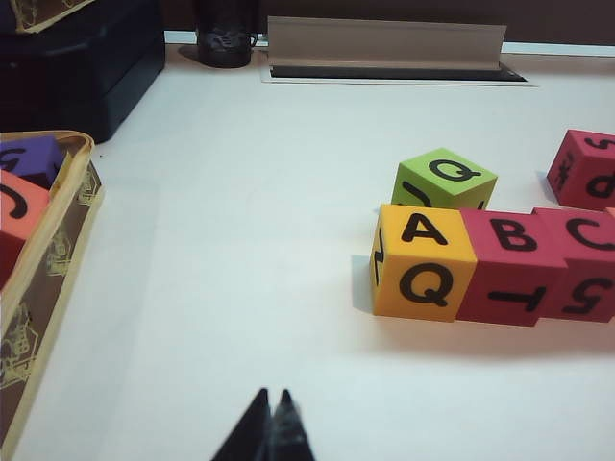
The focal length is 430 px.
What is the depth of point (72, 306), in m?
0.261
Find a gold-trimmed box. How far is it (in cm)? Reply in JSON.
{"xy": [47, 250], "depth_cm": 24.1}
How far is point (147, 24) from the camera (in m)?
0.508
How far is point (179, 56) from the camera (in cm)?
62.7
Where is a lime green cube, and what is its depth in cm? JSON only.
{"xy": [443, 179], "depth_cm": 30.8}
